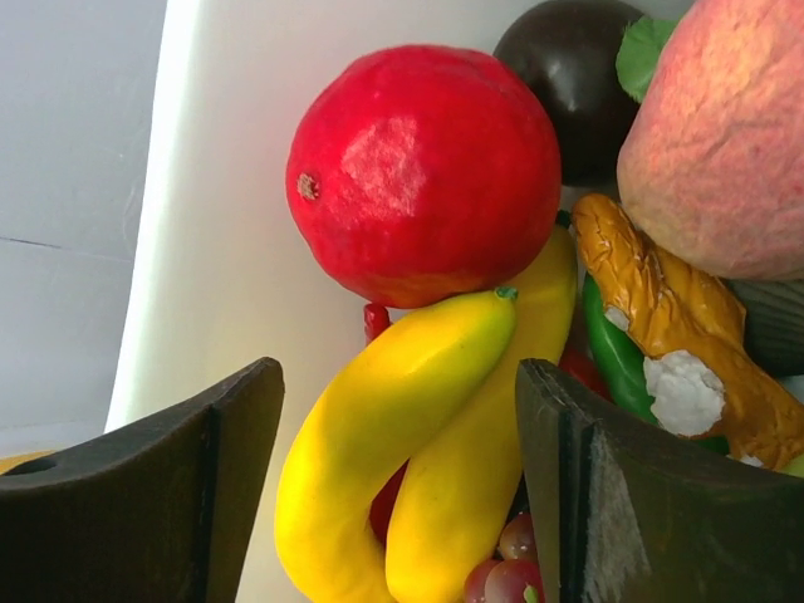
- Planning a pinch grasp on the red round fruit at [425, 157]: how wide is it, in centimeters? A rough figure will do. Reply in plain English.
- I'd estimate 7cm.
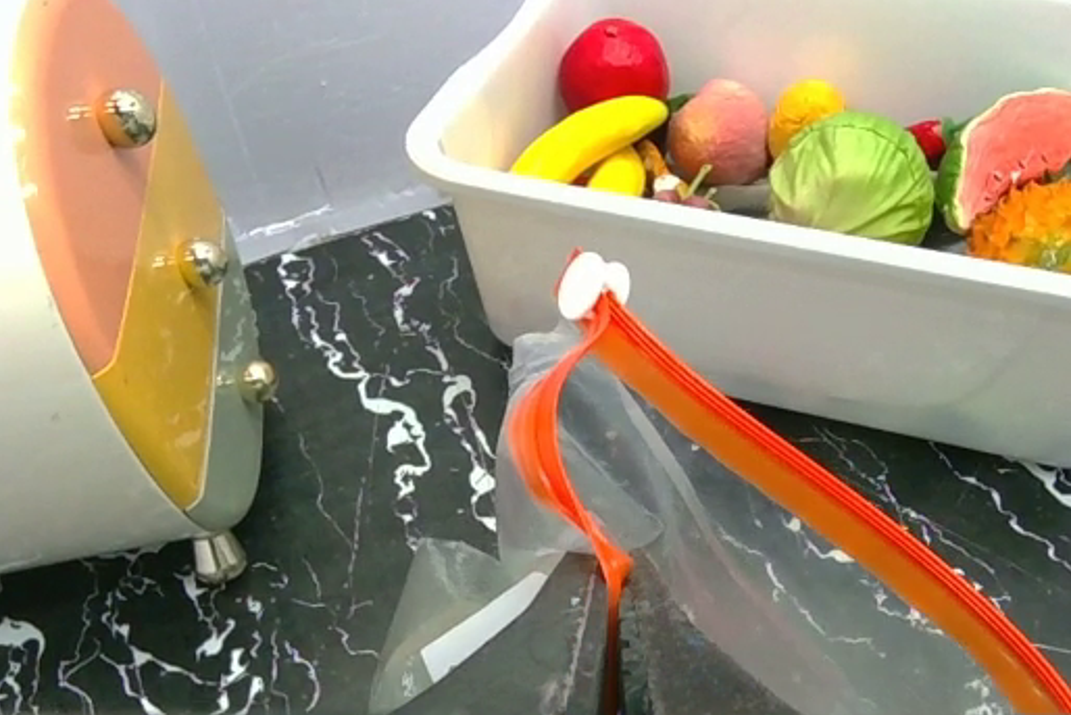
- Planning a pinch grasp on the food at [613, 59]: how wide is it, in centimeters? A rough figure will do. Reply in plain English.
- I'd estimate 7cm.
